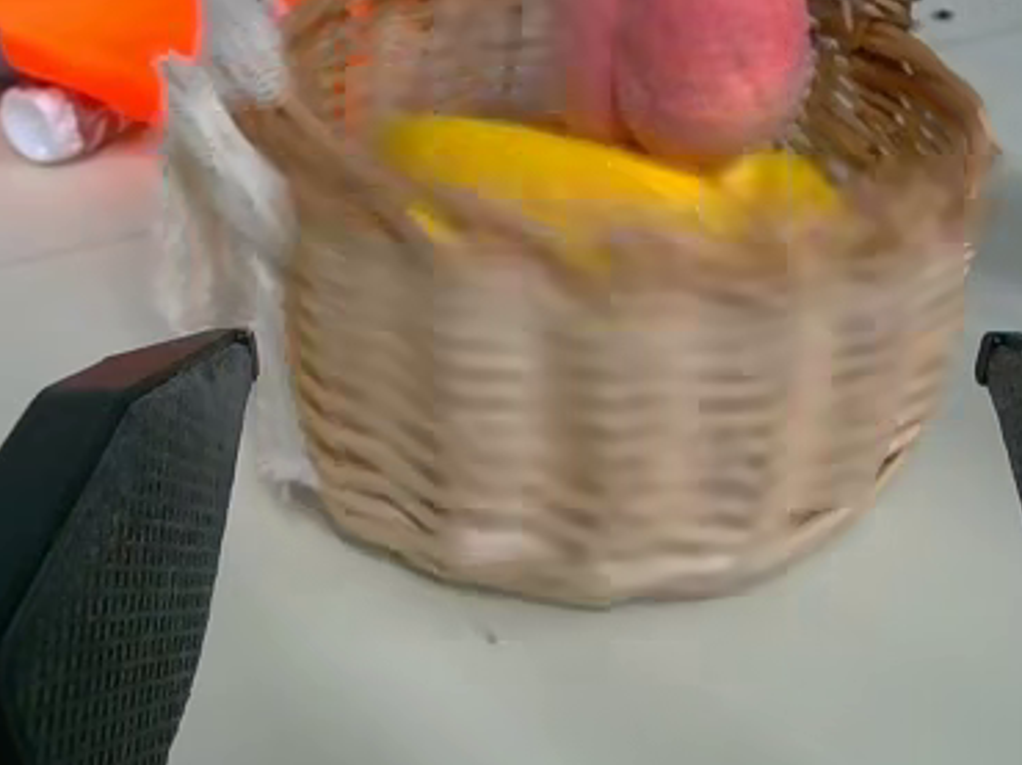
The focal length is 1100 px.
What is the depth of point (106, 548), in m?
0.069
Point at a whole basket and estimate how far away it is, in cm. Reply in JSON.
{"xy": [542, 418], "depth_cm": 22.7}
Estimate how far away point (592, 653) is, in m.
0.245
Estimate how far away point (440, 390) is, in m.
0.228
